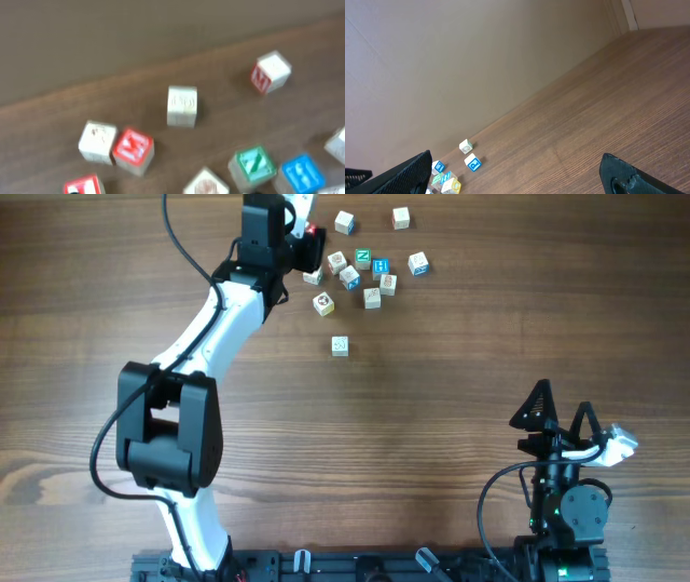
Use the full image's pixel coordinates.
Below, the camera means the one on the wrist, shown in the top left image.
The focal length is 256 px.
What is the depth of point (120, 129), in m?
0.283
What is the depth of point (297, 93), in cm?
31.0
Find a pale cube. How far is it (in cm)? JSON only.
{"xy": [97, 141], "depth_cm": 24.3}
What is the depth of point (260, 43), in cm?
35.3
